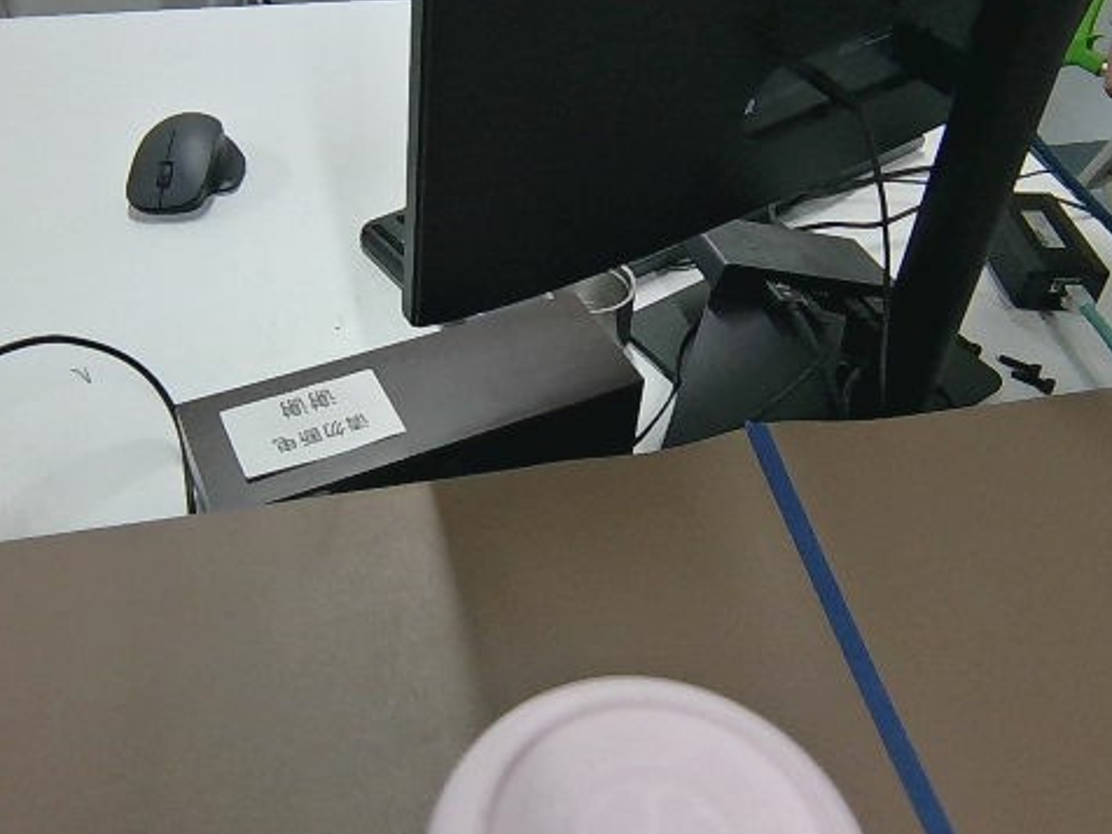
If you nudge a selection box from the monitor to the mouse on this image using arrow keys, do you press right or left? Answer: Left
To set a cup at the far left of the pair in the image, next to which object should it go, the mouse or the monitor? Answer: The mouse
Adding atmospheric haze in post, where far objects fade toward gray, which of the monitor or the mouse would keep more of its original color? Answer: The monitor
